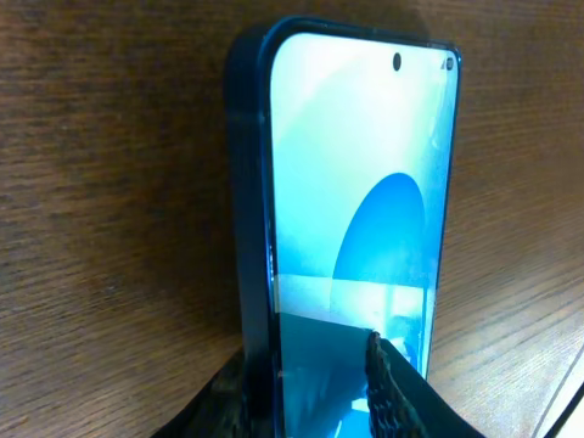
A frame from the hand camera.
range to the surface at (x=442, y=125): 4 inches.
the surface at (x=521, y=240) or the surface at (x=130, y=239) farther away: The surface at (x=521, y=240).
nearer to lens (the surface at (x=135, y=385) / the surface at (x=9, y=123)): The surface at (x=9, y=123).
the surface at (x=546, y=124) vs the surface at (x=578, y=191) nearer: The surface at (x=546, y=124).
